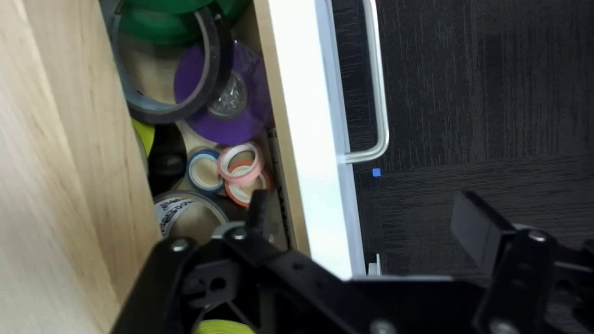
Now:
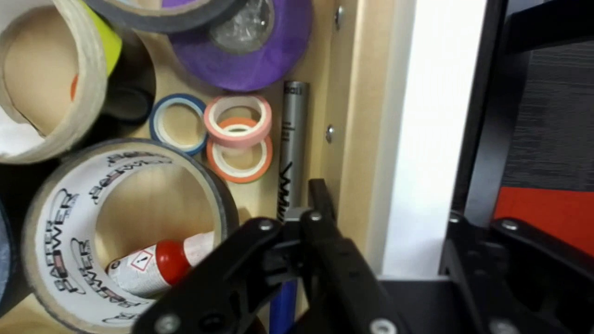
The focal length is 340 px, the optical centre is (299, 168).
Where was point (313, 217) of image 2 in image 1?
on the gripper
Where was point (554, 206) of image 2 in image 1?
out of view
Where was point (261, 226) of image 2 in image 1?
on the gripper
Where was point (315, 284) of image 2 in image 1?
on the gripper
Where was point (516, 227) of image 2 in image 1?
on the gripper
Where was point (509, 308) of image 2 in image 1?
on the gripper
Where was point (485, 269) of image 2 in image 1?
on the gripper
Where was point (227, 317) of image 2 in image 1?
on the gripper
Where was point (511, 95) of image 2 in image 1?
out of view
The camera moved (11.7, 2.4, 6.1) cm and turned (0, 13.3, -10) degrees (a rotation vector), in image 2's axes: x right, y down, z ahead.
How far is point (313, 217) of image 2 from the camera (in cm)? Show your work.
In image 1: it moves with the camera, so can't triangulate
Depth ≈ 12.7 cm
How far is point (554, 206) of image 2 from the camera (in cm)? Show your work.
In image 1: out of view, so can't triangulate
Depth ≈ 96.6 cm
